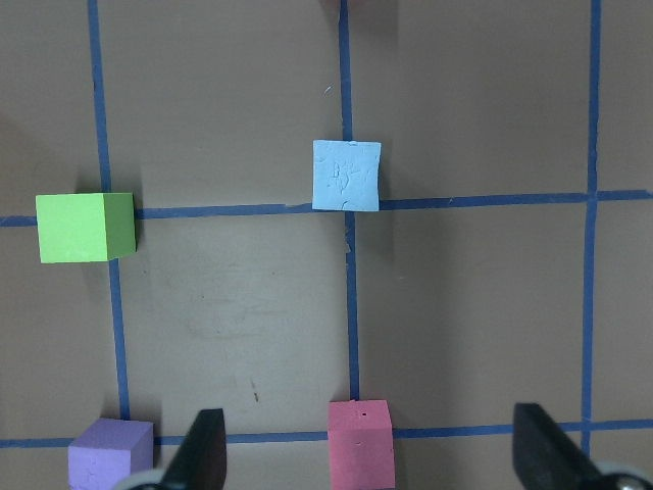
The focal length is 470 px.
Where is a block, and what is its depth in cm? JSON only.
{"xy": [345, 165], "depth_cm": 40.8}
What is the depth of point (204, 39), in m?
0.454
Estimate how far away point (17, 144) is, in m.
0.465
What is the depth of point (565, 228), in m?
0.470
